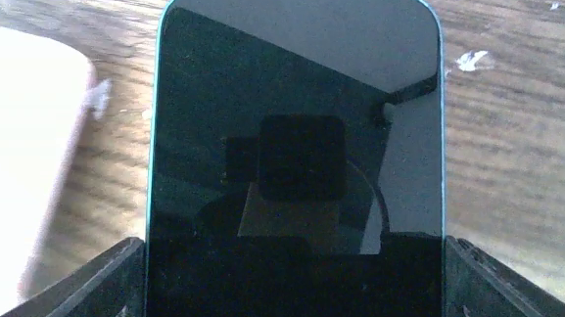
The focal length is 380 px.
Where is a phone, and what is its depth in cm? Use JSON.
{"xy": [296, 203], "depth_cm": 9.2}
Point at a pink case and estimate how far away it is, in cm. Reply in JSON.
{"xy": [34, 80], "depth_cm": 19.1}
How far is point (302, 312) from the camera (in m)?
0.089
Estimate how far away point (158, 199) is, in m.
0.092
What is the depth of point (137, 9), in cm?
17.2
